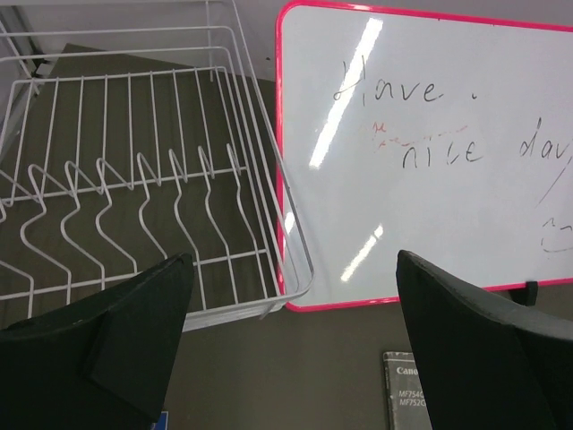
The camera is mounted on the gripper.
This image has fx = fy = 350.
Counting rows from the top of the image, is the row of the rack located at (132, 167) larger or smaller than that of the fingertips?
The row number is smaller for the rack located at (132, 167).
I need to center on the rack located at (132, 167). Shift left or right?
Left, that's it.
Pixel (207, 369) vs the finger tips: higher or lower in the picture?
Pixel (207, 369) is lower in the picture.
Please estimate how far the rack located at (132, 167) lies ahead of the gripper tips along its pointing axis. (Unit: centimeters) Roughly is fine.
Estimated 22 centimeters.
